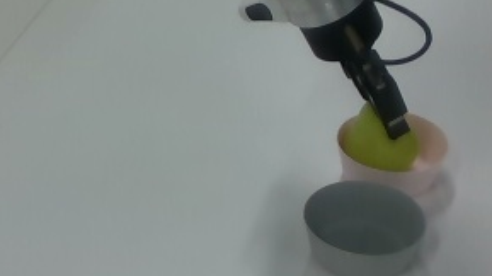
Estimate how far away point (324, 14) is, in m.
0.98
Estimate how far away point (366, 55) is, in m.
1.02
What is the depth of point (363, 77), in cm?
103.1
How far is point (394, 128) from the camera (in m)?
1.08
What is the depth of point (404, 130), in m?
1.08
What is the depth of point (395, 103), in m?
1.03
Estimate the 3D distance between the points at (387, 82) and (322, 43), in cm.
7.3
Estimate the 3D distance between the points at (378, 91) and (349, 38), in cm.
5.9
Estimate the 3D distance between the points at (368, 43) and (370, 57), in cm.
1.5
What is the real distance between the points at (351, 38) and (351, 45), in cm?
0.8
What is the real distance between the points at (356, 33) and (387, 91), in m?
0.06
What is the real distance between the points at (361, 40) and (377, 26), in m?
0.02
